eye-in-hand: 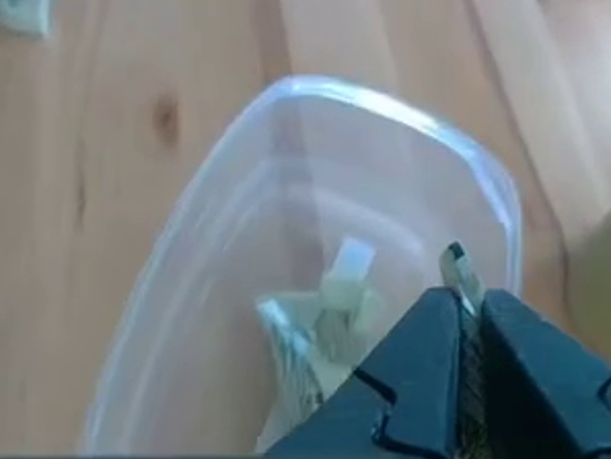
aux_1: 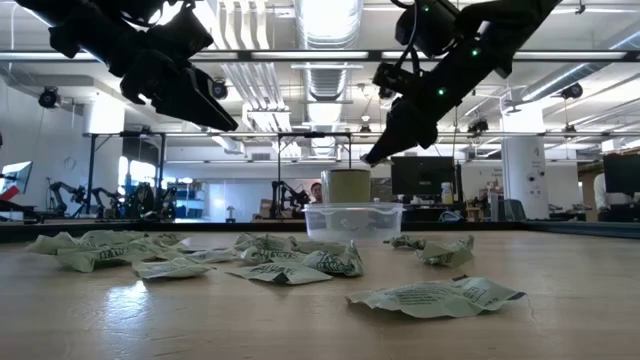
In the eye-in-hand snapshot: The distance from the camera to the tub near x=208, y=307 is 0.217 m.
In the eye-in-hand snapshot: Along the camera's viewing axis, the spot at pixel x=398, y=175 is 0.254 m out.
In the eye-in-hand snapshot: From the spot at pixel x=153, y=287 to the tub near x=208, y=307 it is 0.018 m.
